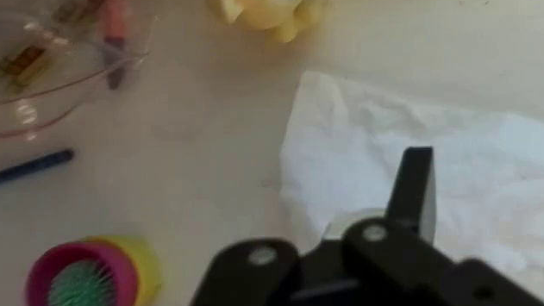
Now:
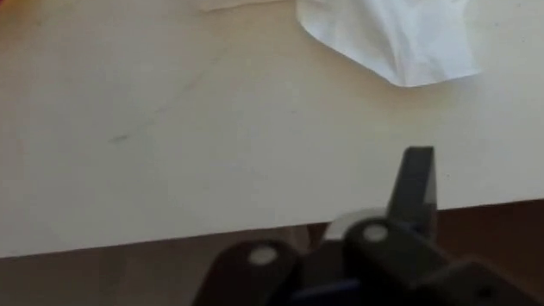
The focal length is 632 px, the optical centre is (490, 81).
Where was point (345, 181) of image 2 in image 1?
out of view
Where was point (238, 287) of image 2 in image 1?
on the gripper
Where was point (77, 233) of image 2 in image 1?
out of view
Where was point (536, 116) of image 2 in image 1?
out of view
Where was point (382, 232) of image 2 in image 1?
on the gripper
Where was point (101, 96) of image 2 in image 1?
out of view
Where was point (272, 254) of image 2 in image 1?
on the gripper
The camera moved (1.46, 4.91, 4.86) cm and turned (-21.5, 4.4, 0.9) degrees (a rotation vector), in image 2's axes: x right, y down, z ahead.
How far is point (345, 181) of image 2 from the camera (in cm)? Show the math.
In image 1: out of view, so can't triangulate
Estimated depth ≈ 41.7 cm
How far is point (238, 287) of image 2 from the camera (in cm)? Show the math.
In image 1: it moves with the camera, so can't triangulate
Estimated depth ≈ 9.9 cm
